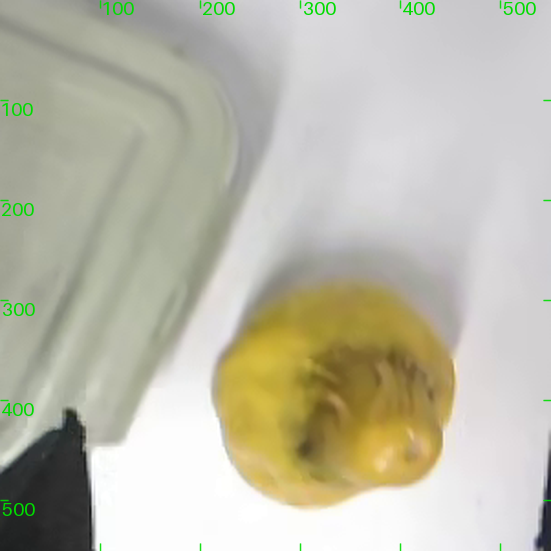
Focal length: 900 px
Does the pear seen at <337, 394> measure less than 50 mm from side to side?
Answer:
no
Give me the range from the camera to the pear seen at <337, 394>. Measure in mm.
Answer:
259 mm
